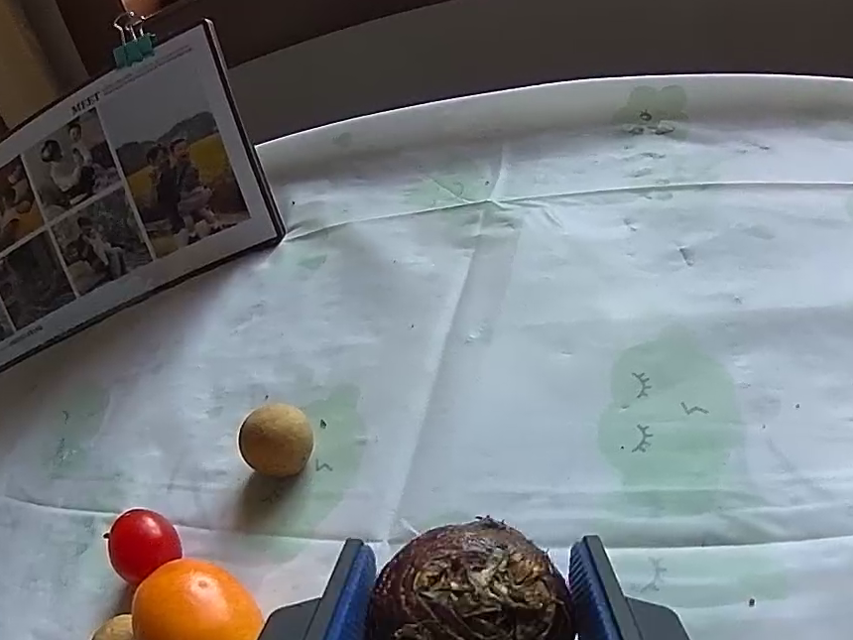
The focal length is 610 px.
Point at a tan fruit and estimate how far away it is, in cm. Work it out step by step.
Location: (277, 436)
Edges: (275, 403), (275, 476)
Size in the image = 476 - 403 = 73 px
Physical size ≈ 2.5 cm
Depth = focal length × physical size / size in the image = 610 × 2.5 / 73 = 20.9 cm
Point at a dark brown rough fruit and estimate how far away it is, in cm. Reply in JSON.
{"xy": [469, 610], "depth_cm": 10.3}
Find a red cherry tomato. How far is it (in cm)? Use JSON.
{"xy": [144, 539], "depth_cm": 17.5}
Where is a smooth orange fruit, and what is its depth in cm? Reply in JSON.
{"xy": [193, 614], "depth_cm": 13.5}
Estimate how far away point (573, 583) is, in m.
0.115
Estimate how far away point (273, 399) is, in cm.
23.6
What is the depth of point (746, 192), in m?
0.254
